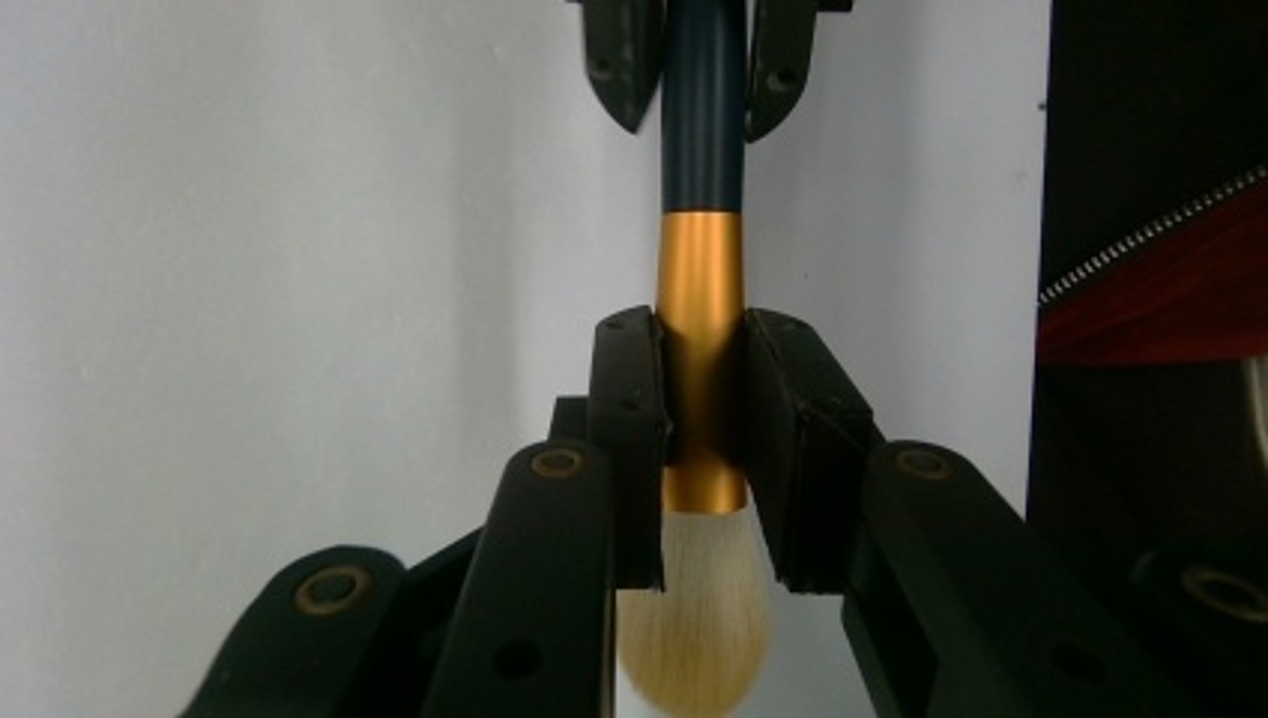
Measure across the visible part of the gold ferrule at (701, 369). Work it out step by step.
Real size ≈ 4.0 cm
Endpoints: (699, 213), (704, 512)
Apparent size = √((704 − 699)² + (512 − 213)²) = 299 px
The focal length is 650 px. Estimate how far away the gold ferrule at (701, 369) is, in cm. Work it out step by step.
Distance from the camera = focal length × real size / apparent size = 650 × 4.0 / 299 = 8.7 cm
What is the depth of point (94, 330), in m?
0.170
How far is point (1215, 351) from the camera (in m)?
0.190
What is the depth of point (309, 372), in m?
0.175
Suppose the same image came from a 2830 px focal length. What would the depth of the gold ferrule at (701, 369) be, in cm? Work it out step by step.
Distance from the camera = focal length × real size / apparent size = 2830 × 4.0 / 299 = 37.9 cm
